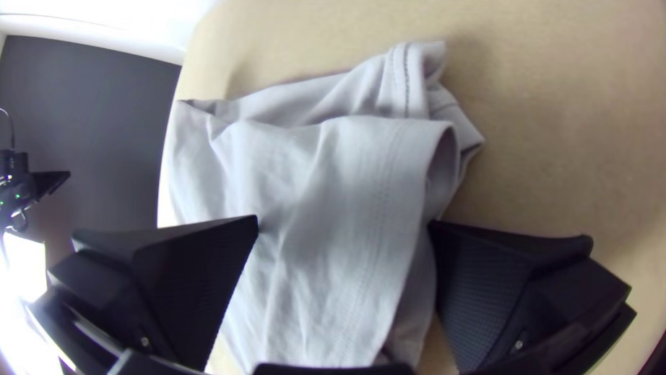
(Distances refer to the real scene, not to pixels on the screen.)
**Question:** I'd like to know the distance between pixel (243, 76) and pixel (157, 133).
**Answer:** 142.3 centimetres

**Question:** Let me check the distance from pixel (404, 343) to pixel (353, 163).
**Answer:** 7.6 centimetres

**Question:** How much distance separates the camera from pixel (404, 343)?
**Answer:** 8.4 centimetres

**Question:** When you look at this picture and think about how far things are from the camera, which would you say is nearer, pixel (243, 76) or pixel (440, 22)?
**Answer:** pixel (440, 22)

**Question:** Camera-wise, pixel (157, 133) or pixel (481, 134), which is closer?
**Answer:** pixel (481, 134)

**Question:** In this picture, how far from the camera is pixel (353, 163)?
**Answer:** 8.7 centimetres

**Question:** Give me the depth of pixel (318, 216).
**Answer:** 9.4 centimetres

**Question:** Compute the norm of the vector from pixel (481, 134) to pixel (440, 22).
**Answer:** 6.2 centimetres

